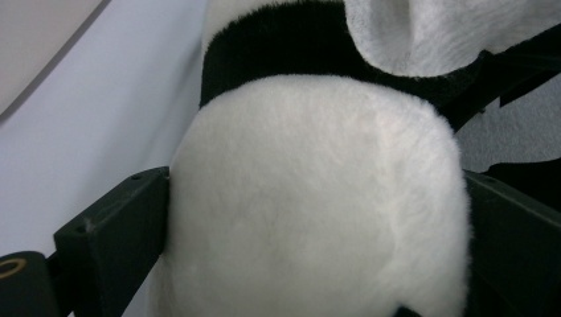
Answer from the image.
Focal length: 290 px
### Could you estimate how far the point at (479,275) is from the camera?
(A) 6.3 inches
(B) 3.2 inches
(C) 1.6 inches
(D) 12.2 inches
B

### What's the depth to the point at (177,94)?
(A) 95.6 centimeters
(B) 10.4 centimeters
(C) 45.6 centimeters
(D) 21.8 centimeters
D

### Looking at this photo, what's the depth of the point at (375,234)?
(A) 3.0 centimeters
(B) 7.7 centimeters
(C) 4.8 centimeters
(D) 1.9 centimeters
B

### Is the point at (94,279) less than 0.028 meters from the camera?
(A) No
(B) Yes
A

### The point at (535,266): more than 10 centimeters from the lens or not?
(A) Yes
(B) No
B

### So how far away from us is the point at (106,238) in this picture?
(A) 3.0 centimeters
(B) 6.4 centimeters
B

